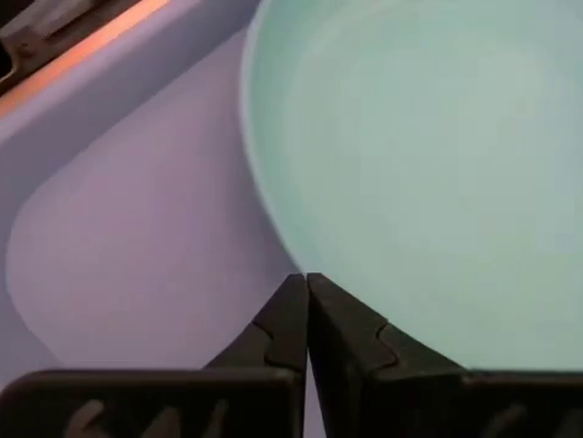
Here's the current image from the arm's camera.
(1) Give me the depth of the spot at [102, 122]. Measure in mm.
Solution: 166
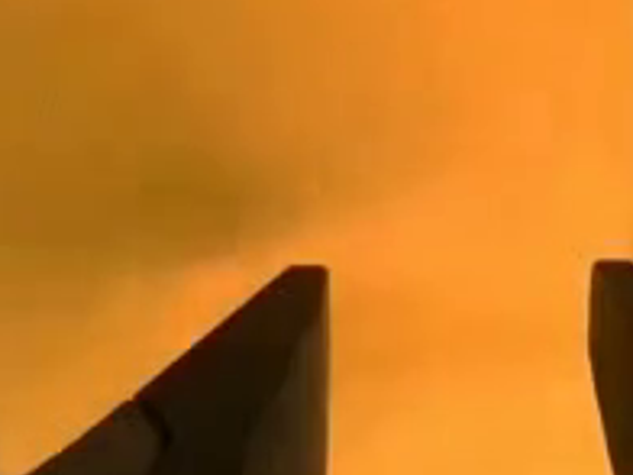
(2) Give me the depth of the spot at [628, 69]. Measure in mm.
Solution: 122
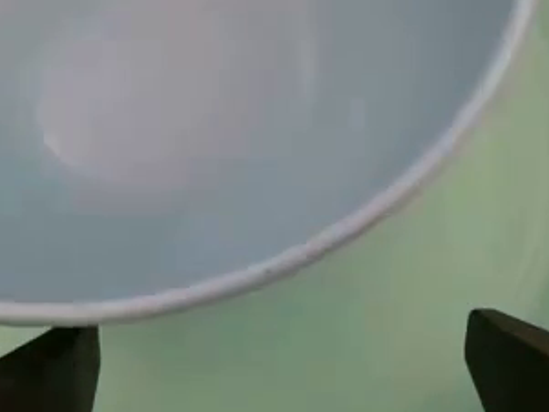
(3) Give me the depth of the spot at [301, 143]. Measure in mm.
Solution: 136
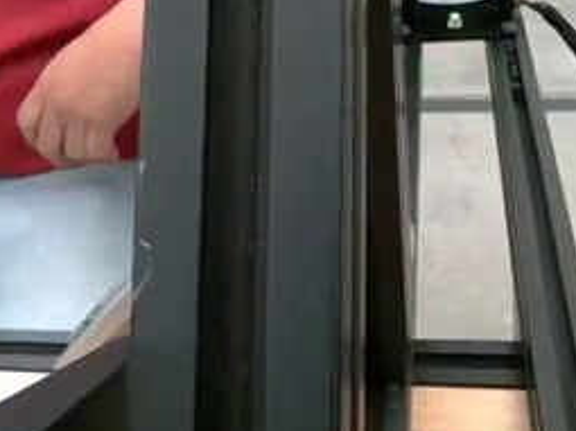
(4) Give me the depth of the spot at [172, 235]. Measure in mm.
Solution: 82
